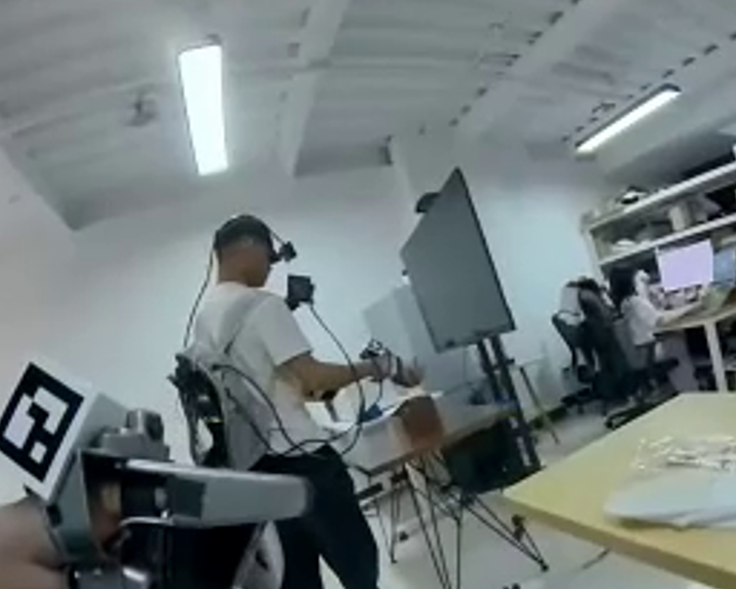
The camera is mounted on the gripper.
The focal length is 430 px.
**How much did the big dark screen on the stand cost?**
I can't tell what the screen cost from a photo.

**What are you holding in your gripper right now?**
Nothing that I can see.

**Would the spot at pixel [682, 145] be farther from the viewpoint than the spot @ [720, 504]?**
yes

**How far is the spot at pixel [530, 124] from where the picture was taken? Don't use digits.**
thirteen feet

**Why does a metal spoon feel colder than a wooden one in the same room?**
Metal conducts heat away from your hand faster than wood does.

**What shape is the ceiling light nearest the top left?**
It is a long, narrow rectangle.

